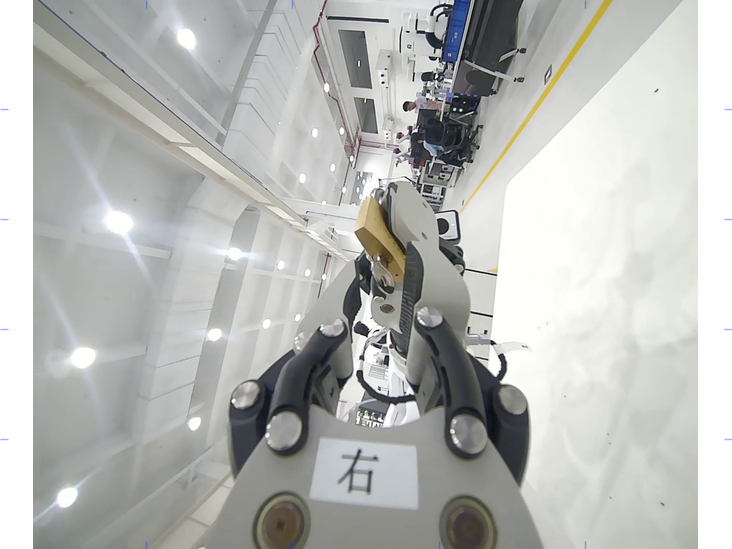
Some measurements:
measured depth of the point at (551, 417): 34.1 cm
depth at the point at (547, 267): 41.9 cm
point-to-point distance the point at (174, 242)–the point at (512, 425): 450.0 cm
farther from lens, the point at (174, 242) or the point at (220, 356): The point at (220, 356)
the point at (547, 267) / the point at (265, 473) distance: 50.1 cm
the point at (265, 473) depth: 6.2 cm
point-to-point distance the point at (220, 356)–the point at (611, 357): 566.7 cm
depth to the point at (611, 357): 26.2 cm
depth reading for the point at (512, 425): 7.4 cm
